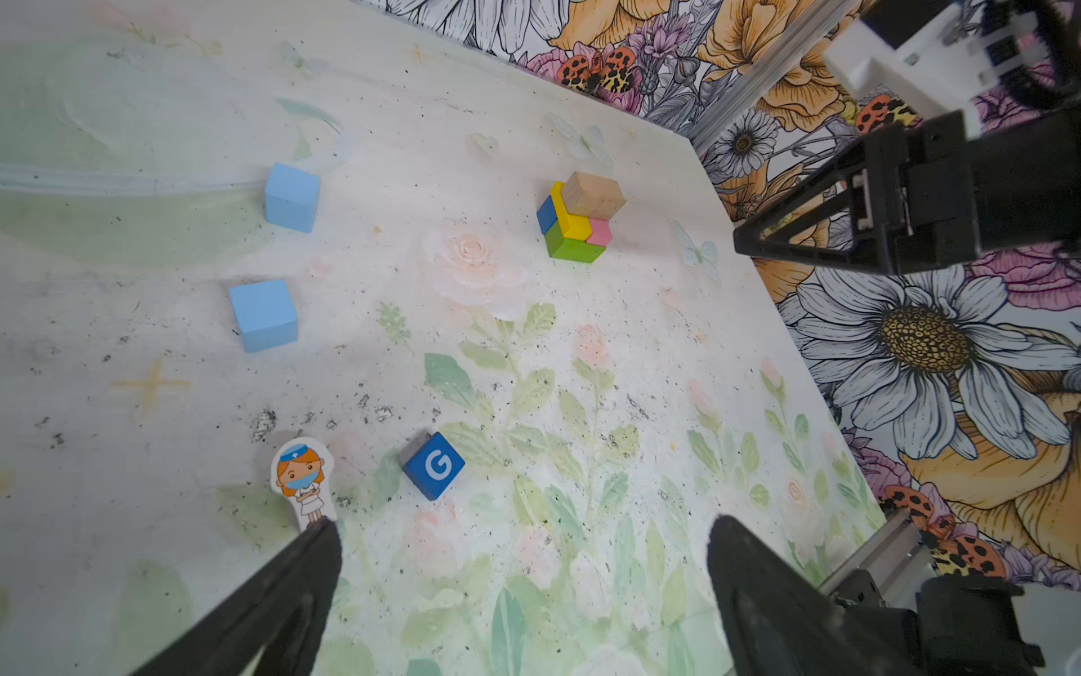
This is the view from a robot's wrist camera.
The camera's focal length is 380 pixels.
Measure longest side of the plain tan block at column 591, row 193. Measure in millimeters. Leave out the unit. 68
Estimate how far from the lens the plain tan block at column 591, row 193 is. Measure in millimeters. Leave out the unit. 383
Which is the more distant of the green brick and the blue cube at column 264, row 308? green brick
The blue cube at column 264, row 308 and the plain tan block at column 591, row 193: distance (millimeters)? Leave out the unit. 294
Taking depth into account, what's the distance between the green brick at column 568, row 249 and the dark blue block at column 437, row 463 (millimeters)? Leave out the unit. 255
